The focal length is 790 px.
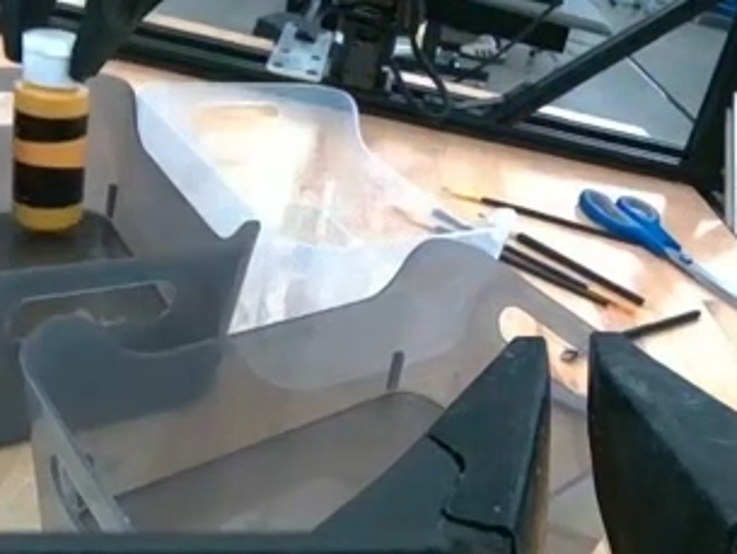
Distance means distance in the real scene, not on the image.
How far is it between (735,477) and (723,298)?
0.584 m

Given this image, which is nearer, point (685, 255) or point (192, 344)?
point (192, 344)

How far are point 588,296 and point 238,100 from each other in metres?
0.272

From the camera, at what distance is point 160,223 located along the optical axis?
43.3 cm

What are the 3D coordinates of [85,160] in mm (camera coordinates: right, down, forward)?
(-152, -64, 452)

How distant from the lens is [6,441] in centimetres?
33.6

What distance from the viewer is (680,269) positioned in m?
0.620

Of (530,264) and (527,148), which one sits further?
(527,148)

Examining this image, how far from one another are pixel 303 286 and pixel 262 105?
6.01 inches

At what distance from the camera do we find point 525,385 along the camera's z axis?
0.086 meters

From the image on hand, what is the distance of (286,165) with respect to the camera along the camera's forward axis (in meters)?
0.571

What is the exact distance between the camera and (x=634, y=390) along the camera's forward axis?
0.083 m

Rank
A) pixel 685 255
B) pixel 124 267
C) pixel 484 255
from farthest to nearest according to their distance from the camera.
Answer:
pixel 685 255
pixel 484 255
pixel 124 267

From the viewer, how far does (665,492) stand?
7.1cm

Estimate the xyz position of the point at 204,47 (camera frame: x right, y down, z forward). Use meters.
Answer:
(-0.164, -0.235, 0.820)

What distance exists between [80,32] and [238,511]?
0.787 feet

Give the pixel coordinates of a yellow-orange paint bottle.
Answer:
[49, 158]

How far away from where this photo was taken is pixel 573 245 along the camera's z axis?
0.621 meters
